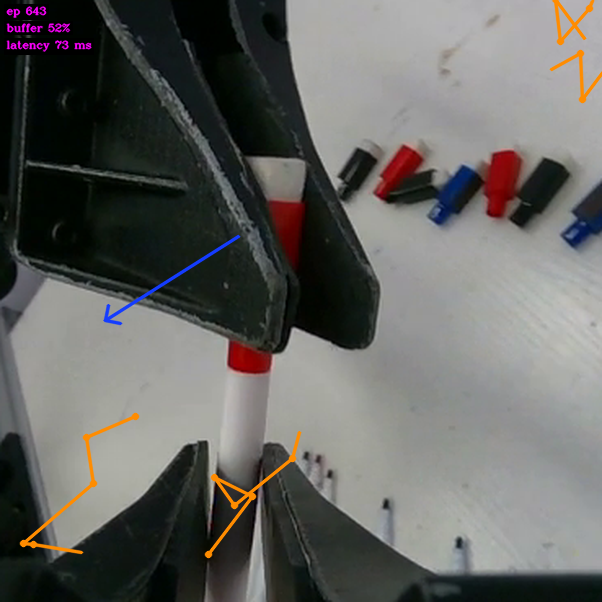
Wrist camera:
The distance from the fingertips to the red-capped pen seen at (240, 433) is 2.4 cm.
